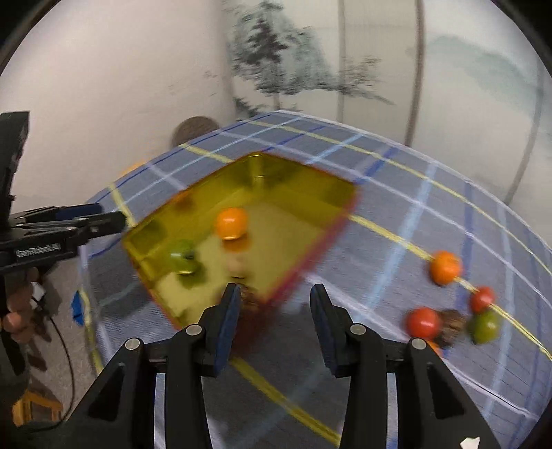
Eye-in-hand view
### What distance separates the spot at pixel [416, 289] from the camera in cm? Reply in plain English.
The distance from the camera to the spot at pixel [416, 289] comes out to 18.2 cm.

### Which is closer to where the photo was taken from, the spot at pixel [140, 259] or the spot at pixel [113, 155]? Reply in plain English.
Of the two, the spot at pixel [140, 259] and the spot at pixel [113, 155], the one nearest the camera is the spot at pixel [140, 259].

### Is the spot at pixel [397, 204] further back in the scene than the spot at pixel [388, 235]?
yes

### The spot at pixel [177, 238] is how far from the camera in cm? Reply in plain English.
The spot at pixel [177, 238] lies at roughly 25.3 cm from the camera.

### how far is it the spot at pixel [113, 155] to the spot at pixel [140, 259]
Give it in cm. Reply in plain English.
A straight line from the spot at pixel [113, 155] to the spot at pixel [140, 259] would be 148.0 cm long.

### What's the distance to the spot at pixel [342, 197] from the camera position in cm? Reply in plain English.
The image puts the spot at pixel [342, 197] at a depth of 25.8 cm.

